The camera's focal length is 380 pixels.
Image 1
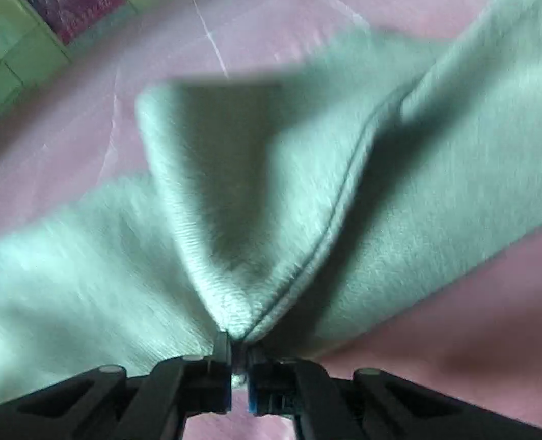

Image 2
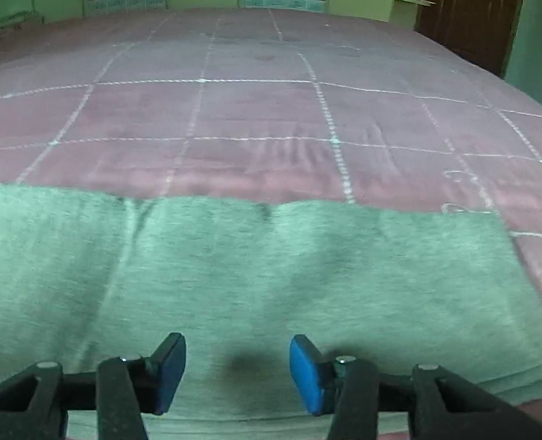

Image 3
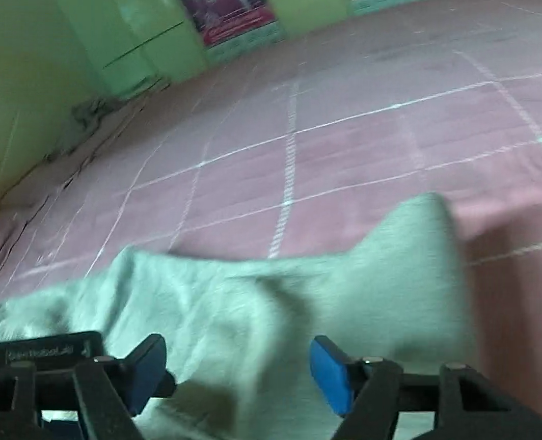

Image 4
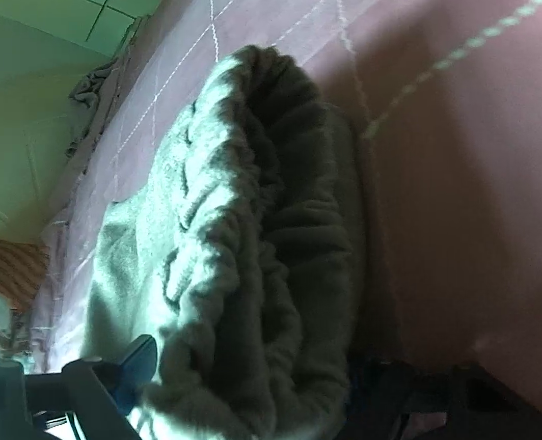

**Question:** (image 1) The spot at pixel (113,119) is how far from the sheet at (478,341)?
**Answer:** 51.6 cm

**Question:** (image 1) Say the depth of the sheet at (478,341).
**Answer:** 13.9 cm

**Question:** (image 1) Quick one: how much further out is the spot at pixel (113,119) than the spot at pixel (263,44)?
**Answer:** 7.5 cm

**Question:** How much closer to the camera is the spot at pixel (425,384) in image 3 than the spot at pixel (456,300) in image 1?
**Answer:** 5.9 cm

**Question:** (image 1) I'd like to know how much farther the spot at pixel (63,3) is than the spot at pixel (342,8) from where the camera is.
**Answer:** 95.0 cm

